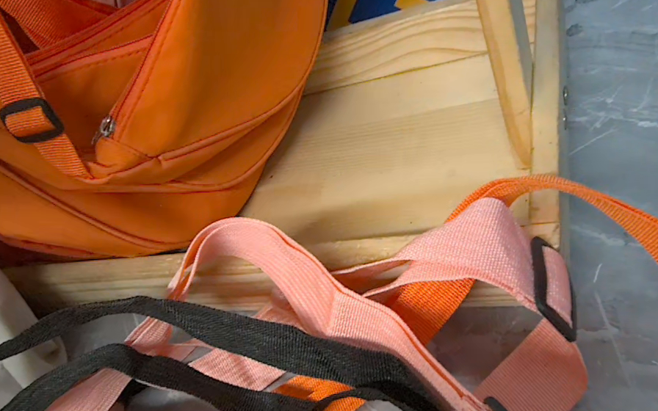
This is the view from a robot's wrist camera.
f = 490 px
(1) depth check: the spot at (211, 299) vs the spot at (479, 261), which is farther
Solution: the spot at (211, 299)
(2) Find the difference in distance from the camera, the spot at (433, 47) versus the spot at (177, 259). I need it in cm. No need to be exact. Say it as you would aloud.
Solution: six centimetres
(3) Am I right that the spot at (612, 396) is closer to the camera than the spot at (339, 100), or not?
Solution: yep
